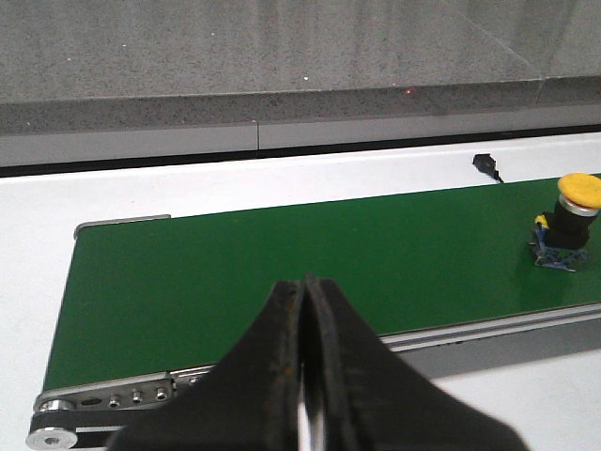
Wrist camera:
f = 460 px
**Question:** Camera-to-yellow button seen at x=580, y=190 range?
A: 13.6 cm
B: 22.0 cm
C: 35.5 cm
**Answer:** C

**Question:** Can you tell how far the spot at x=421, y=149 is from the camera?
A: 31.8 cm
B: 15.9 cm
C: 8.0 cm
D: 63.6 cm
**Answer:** D

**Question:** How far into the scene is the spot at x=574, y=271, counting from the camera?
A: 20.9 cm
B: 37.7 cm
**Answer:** B

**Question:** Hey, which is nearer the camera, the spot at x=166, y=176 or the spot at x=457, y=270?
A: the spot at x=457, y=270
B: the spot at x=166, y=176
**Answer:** A

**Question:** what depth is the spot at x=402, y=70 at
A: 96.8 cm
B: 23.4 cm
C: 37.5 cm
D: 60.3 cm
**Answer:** D

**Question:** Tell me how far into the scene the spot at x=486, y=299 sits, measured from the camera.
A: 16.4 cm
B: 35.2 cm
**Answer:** B

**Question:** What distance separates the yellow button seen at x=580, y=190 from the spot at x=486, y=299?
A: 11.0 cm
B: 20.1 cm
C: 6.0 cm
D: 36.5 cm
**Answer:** A

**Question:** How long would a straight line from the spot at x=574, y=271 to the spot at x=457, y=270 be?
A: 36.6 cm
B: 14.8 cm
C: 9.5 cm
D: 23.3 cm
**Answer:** C

